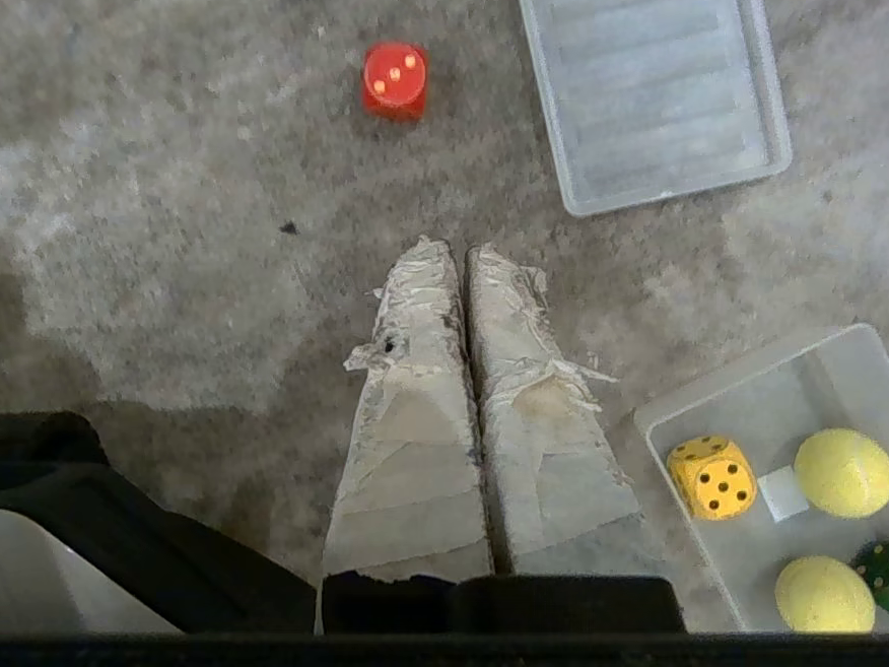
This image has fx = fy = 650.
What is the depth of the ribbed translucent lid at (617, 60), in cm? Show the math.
Actual size ≈ 18.2 cm
Edges: (536, 78), (767, 29)
Size in pixels = √((767 - 536)² + (78 - 29)²) = 236 px
Depth = focal length · actual size / size in pixels = 650 · 18.2 / 236 = 50.1 cm
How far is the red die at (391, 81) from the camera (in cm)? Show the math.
Actual size ≈ 4.8 cm
Edges: (362, 81), (426, 81)
Size in pixels = 426 - 362 = 64 px
Depth = focal length · actual size / size in pixels = 650 · 4.8 / 64 = 48.8 cm
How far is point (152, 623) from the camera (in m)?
0.320
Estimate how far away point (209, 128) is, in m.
0.553
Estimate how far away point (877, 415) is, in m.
0.497
